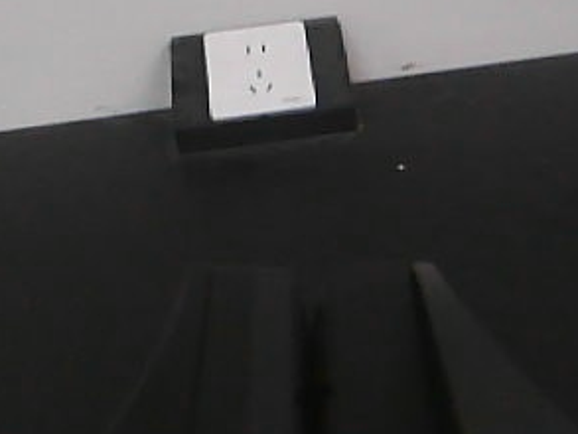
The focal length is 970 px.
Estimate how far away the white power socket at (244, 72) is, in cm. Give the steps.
True size: about 8.5 cm
Edge pixels: (207, 77), (311, 64)
Apparent size = sqrt((311 - 207)^2 + (77 - 64)^2) = 105 px
Depth = focal length * true size / apparent size = 970 * 8.5 / 105 = 78.5 cm
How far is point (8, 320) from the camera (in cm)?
61.5
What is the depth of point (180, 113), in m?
0.781
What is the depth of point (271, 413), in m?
0.087
